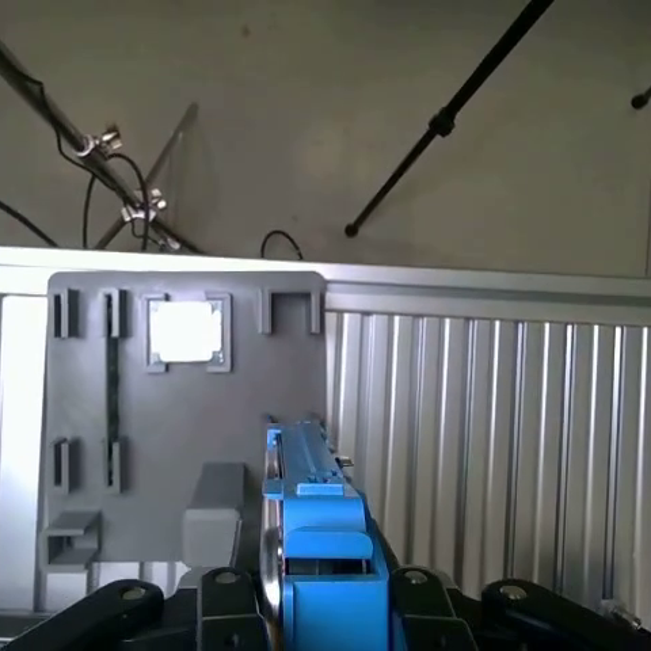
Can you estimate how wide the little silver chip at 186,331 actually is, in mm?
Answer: 52 mm
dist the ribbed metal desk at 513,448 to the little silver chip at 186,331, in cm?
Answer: 26.8 cm
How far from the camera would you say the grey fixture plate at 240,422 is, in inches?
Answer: 15.7 in
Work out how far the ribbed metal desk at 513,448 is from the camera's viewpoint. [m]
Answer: 0.413 m
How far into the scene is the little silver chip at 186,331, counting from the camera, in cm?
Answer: 38.7 cm
